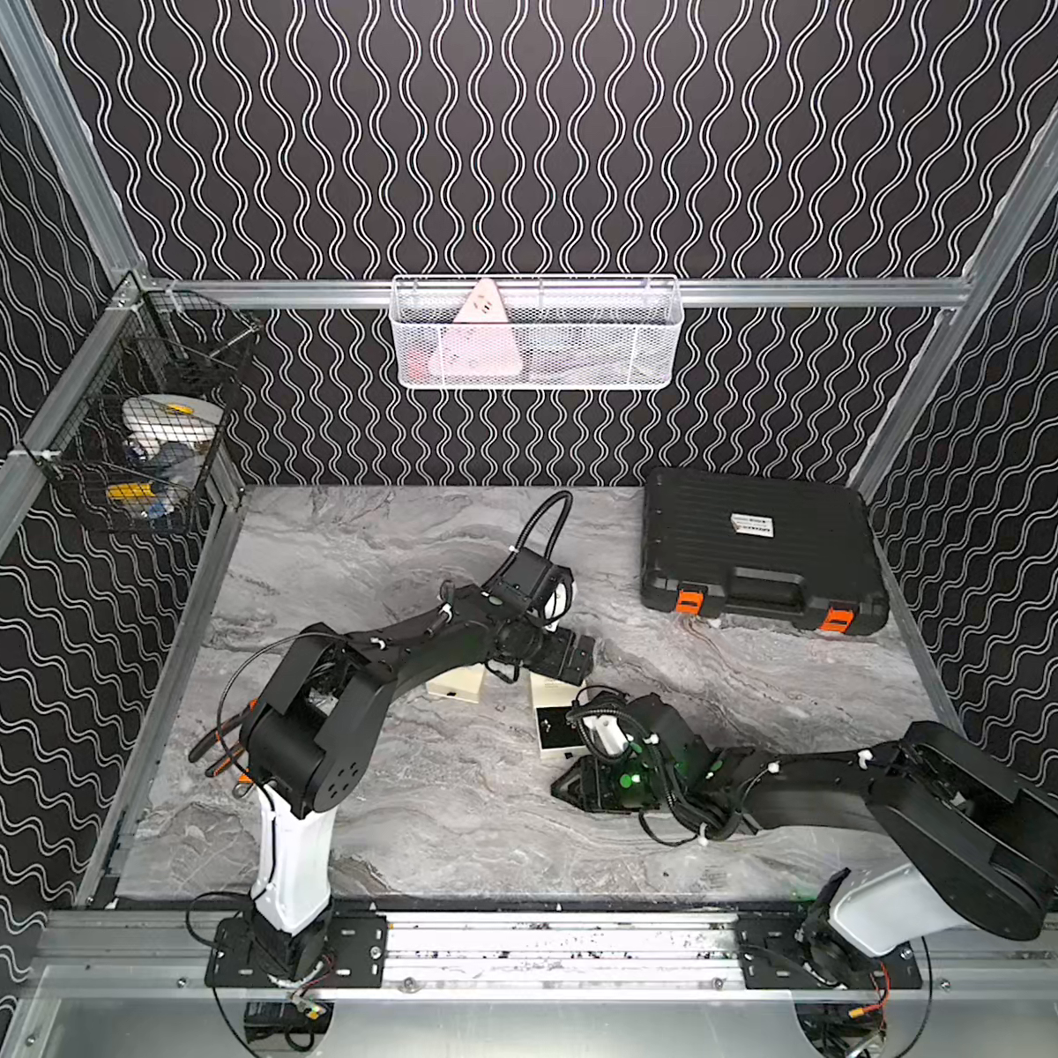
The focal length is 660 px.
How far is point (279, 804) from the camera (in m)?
0.543
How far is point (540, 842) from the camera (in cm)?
84.2
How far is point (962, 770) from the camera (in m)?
0.484
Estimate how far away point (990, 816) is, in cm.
47.8
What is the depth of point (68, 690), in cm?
81.6
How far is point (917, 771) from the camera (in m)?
0.511
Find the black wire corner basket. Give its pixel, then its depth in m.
(134, 441), 0.845 m
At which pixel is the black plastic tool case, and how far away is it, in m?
(713, 545), 1.065 m
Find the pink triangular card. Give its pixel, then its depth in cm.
(483, 343), 87.8 cm
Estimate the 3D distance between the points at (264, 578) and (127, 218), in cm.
54.8
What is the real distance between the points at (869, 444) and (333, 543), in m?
0.977
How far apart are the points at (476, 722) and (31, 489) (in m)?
0.606
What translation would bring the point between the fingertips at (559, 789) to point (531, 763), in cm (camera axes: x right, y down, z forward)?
-3.6, -2.3, 3.4
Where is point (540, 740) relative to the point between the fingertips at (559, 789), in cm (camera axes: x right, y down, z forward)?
-2.3, -5.7, 2.9
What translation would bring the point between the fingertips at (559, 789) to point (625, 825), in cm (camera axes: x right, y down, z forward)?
8.5, 4.3, -1.3
